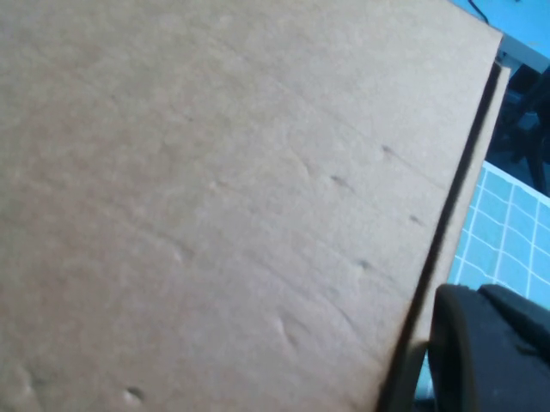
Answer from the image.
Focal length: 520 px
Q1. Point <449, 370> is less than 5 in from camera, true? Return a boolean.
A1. True

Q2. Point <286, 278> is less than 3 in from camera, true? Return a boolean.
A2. False

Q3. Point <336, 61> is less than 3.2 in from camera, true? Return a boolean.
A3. False

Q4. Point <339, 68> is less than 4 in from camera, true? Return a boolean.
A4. False

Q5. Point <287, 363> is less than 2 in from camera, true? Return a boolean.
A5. False

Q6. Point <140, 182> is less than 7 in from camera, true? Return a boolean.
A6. True

